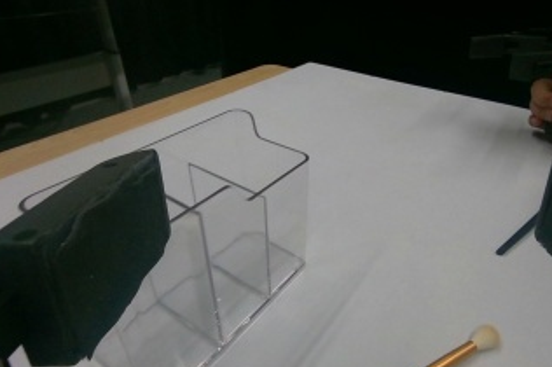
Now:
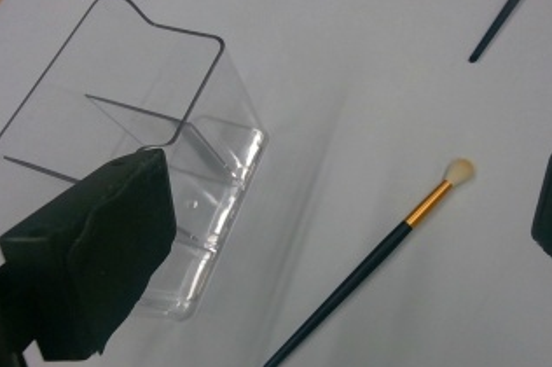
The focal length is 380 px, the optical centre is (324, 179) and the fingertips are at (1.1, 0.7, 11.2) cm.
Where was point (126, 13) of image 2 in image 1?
[246, 124]
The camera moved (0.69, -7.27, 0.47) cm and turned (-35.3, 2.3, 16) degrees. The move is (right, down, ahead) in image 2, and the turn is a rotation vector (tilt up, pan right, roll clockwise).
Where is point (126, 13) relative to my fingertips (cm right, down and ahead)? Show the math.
In image 1: (246, 124)
Lens distortion: small
Without the rotation = (246, 124) rotated by (35.3, -2.3, -16) degrees = (143, -139)
Disparity in y = -139 - 13 = -152 px
Pixels from centre = -139 - 179 = -318 px
Depth = (focal length * move down - pixels from centre * move ahead) / disparity = (380 * (-7.27) - (-318) * 0.47) / (-152) = (-2762.6 - (-149.46)) / (-152) = -2613.14 / (-152) = 17.2 cm
Right of the camera ~ -9.1 cm
Down from the camera ~ -7.6 cm
Offset = (right, down, depth) - fingertips = (-9.1, -7.6, 17.2) - (1.1, 0.7, 11.2) = (-10.2, -8.3, 6.0) cm
Would closing now pinch that exact spot? no
